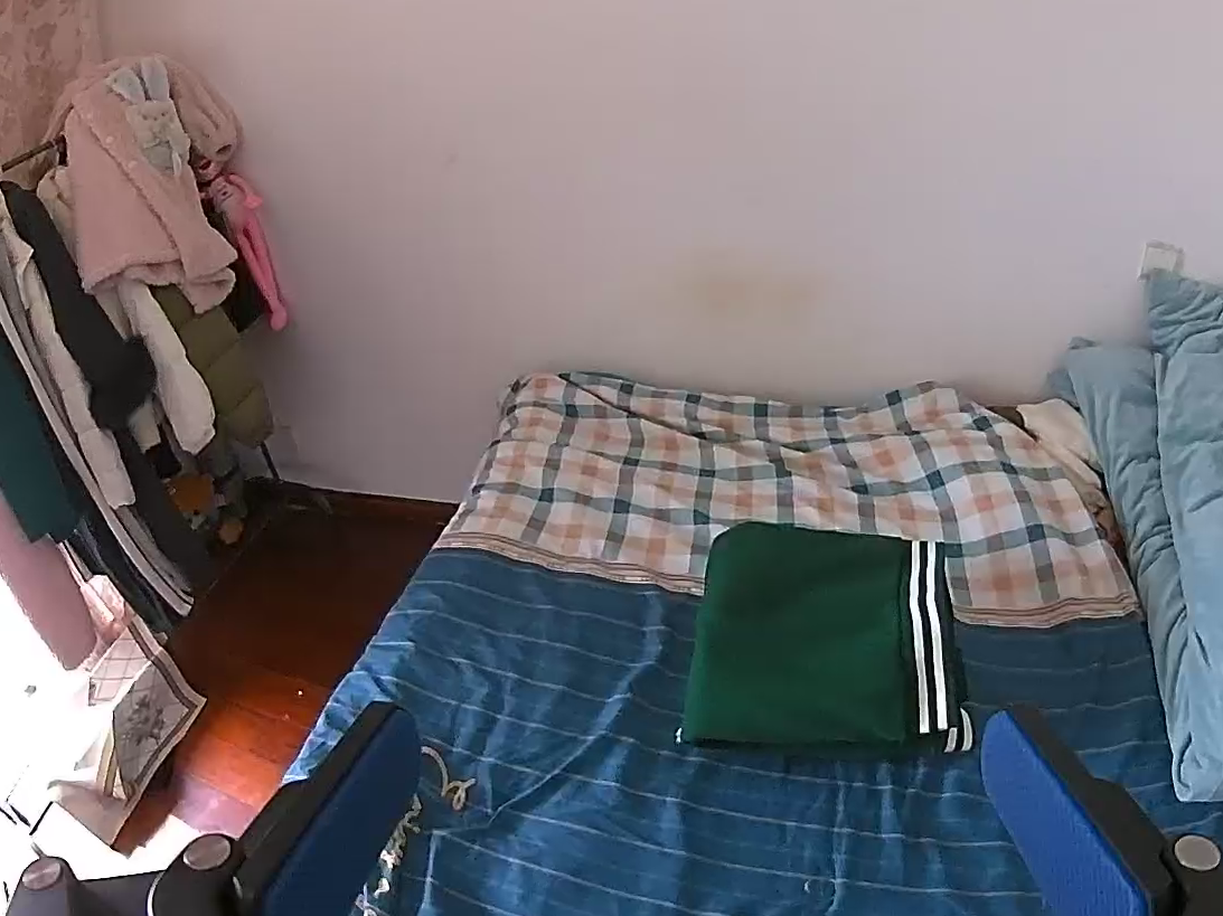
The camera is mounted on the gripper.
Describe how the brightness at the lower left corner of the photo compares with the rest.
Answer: The lower left corner is overexposed by bright light, while the rest is more evenly lit.
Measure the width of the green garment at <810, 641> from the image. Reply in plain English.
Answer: 28.2 cm
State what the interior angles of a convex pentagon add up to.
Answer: The interior angles of a convex pentagon add up to 540 degrees.
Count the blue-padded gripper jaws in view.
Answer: Two jaws
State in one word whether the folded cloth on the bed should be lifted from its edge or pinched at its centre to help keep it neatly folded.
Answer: Edge
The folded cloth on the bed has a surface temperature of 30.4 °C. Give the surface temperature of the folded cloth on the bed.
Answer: 30.4 °C
